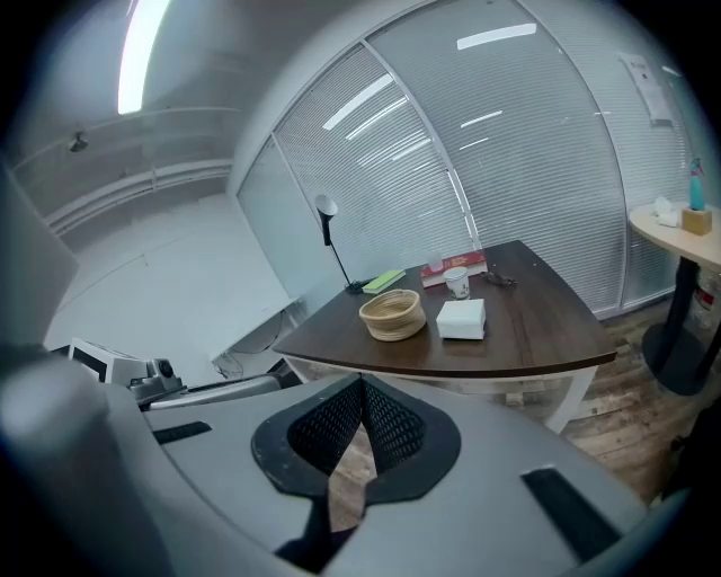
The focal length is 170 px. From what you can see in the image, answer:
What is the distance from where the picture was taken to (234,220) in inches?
71.71

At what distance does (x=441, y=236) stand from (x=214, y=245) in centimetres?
233.1

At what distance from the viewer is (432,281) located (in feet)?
2.18

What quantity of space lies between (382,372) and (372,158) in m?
1.19

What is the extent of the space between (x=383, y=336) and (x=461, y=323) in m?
0.21

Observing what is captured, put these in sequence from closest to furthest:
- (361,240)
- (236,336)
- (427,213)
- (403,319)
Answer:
(403,319) → (427,213) → (361,240) → (236,336)

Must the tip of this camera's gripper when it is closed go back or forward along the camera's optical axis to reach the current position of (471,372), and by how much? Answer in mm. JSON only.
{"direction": "forward", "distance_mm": 157}

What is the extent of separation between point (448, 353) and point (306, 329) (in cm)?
71.1

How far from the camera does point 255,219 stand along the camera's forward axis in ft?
5.91

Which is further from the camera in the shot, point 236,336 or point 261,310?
point 261,310

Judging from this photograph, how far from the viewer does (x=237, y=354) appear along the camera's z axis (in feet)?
4.94

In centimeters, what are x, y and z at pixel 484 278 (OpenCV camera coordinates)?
(43.4, -4.0, 52.1)

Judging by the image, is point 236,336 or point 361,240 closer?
point 361,240

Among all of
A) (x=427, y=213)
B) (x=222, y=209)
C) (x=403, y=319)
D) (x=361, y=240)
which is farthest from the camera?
(x=222, y=209)

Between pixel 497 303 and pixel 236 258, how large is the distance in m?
2.38

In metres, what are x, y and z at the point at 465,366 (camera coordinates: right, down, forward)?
(0.197, 0.145, 0.277)

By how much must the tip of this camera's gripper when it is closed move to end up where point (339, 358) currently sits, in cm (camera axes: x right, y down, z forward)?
(-5.9, 15.6, 38.9)

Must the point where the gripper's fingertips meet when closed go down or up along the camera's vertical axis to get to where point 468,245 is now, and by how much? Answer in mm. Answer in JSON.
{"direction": "up", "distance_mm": 326}

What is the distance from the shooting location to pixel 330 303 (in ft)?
3.70

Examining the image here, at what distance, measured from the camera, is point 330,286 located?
168.4cm

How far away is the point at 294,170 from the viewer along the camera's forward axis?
1.24 m

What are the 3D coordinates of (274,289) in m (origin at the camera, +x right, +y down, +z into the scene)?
(-1.125, -0.017, 2.066)

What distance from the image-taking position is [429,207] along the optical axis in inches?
36.70

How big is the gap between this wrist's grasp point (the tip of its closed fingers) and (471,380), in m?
0.30

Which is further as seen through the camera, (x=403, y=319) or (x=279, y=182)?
(x=279, y=182)

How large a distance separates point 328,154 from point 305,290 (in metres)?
1.38

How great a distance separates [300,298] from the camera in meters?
2.06
